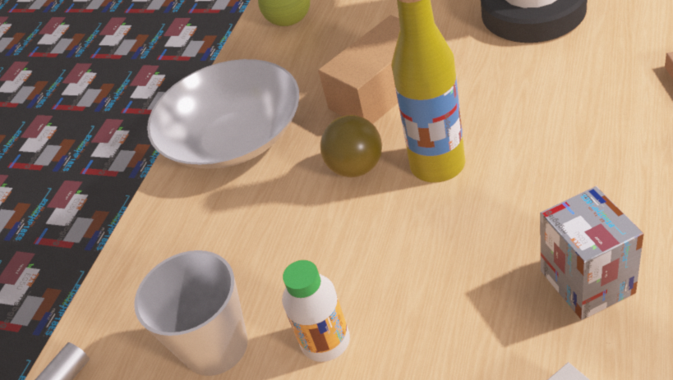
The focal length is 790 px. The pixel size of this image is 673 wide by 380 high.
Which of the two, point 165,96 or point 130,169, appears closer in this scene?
point 165,96

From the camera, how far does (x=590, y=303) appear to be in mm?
670

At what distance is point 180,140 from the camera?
0.939 m

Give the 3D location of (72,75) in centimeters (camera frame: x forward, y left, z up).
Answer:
(226.4, 75.7, 32.8)

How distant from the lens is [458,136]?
0.800m

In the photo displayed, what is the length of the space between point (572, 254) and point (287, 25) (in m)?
0.568

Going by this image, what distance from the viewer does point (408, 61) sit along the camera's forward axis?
2.383 feet

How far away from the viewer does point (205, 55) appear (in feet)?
7.231

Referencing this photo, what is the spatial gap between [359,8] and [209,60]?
117.3cm

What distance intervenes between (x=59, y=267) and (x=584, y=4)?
50.25 inches

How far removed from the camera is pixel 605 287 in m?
0.663

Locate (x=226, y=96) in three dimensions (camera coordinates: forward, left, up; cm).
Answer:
(98.1, 13.7, 11.7)

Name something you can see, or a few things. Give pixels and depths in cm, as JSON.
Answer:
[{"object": "bowl", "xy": [223, 113], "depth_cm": 97.2}, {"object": "box", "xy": [363, 74], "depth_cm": 88.0}, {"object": "ball", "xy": [351, 146], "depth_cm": 81.0}]

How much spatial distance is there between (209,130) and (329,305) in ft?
1.218

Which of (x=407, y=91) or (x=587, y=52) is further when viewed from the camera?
(x=587, y=52)

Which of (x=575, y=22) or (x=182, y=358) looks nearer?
(x=182, y=358)

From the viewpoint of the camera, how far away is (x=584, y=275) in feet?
2.090

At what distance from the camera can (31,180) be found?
1.977 m
